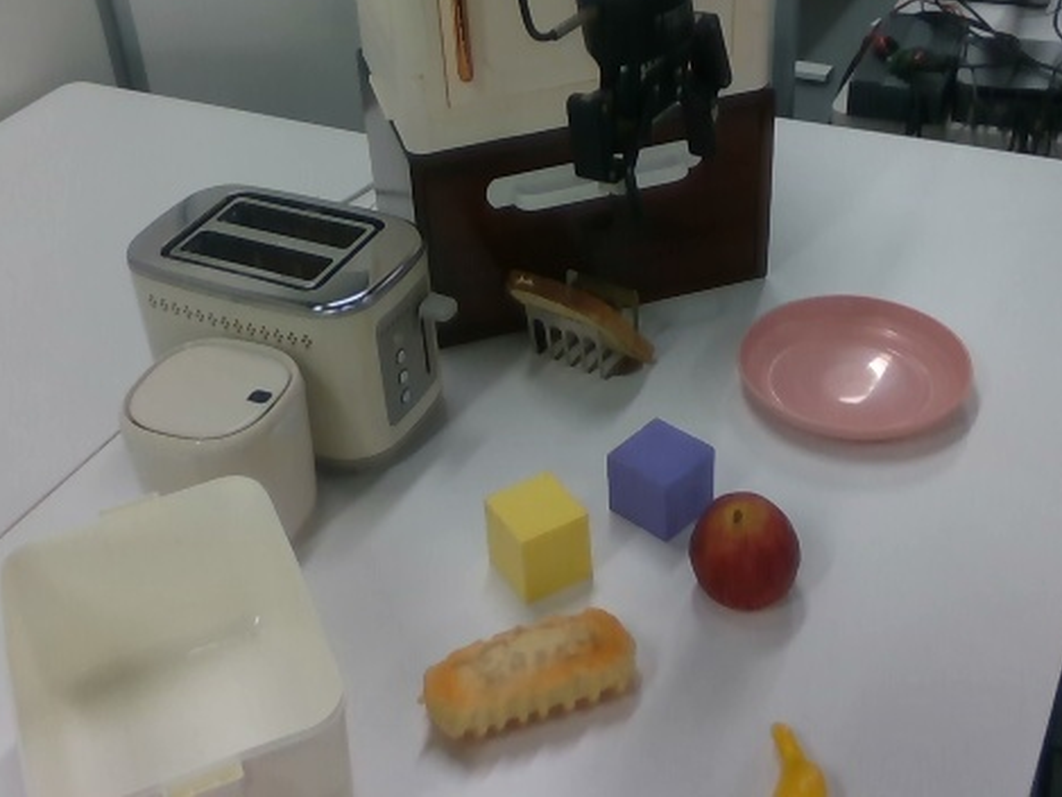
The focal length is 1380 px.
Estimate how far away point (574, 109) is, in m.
0.912
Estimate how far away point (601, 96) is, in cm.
90.8
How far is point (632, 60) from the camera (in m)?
0.902
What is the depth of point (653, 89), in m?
0.922
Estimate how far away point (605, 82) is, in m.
0.924
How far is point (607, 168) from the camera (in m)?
0.917
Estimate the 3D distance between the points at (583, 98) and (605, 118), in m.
0.020
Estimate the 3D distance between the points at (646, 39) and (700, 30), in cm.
9.2
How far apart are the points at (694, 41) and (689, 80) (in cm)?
3.3
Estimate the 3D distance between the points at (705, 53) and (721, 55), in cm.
1.2
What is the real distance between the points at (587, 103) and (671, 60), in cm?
8.1
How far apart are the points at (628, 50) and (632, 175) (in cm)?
8.9
